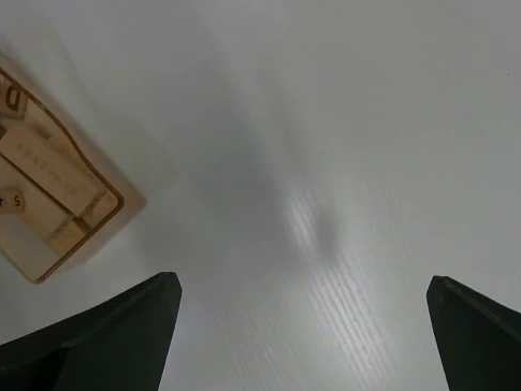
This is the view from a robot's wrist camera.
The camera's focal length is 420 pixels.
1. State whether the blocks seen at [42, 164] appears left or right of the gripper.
Easy: left.
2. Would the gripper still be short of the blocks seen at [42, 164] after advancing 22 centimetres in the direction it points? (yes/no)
no
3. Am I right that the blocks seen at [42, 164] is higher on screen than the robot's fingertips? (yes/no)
Yes.
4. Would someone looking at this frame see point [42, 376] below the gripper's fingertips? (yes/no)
Yes.
